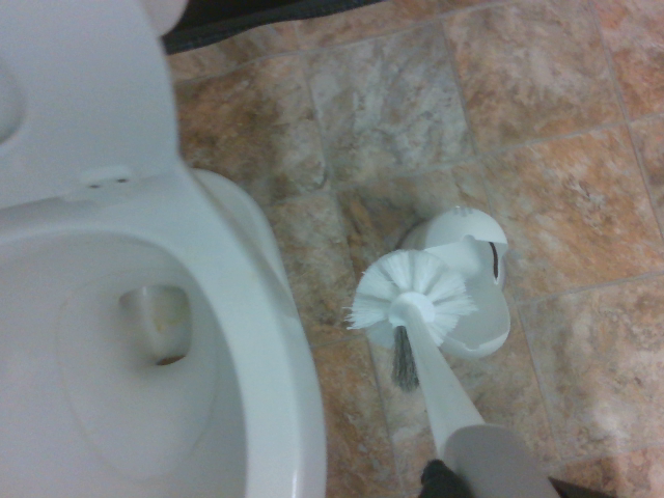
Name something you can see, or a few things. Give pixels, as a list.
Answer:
- toilet brush [413, 301]
- brush holder [479, 311]

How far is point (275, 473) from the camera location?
1.334 feet

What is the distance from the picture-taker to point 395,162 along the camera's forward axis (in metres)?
0.805

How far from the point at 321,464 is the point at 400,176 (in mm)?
446

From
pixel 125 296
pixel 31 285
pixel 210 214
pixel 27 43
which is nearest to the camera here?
pixel 27 43

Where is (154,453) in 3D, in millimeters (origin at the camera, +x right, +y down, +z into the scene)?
(-169, 201, 601)

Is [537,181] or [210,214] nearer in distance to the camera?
[210,214]

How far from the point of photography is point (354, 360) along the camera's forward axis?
77.4 centimetres

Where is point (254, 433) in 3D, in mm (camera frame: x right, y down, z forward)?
(-51, 125, 414)

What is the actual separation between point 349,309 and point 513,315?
199mm

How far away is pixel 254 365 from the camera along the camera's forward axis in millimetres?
423

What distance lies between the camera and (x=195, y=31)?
0.846m

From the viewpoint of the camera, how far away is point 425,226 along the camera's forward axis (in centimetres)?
72.3

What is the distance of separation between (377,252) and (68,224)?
41.3 centimetres

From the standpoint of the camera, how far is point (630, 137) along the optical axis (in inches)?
30.87

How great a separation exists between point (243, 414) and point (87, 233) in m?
0.180

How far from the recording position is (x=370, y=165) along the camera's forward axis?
807 millimetres

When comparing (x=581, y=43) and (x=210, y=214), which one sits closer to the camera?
(x=210, y=214)
